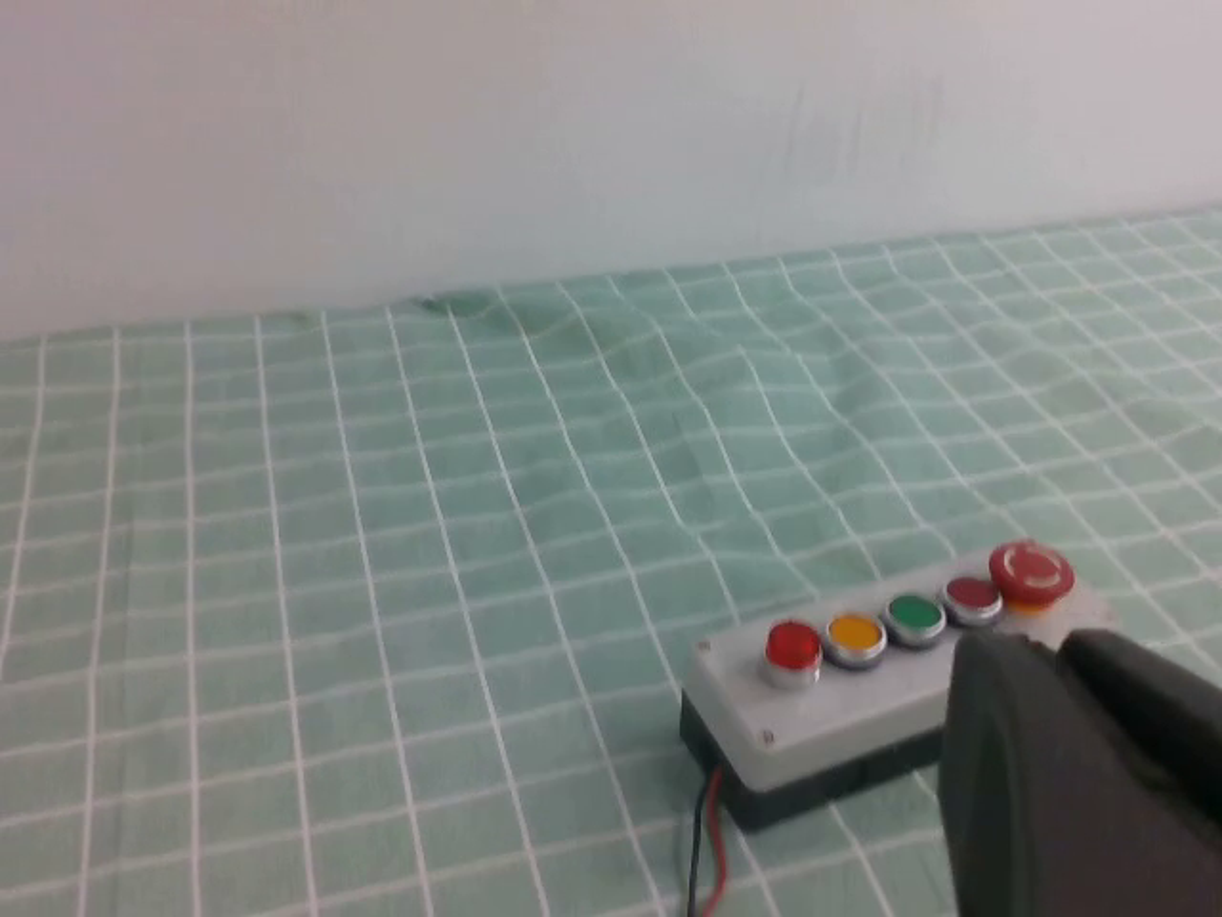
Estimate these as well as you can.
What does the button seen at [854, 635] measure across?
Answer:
about 2.6 centimetres
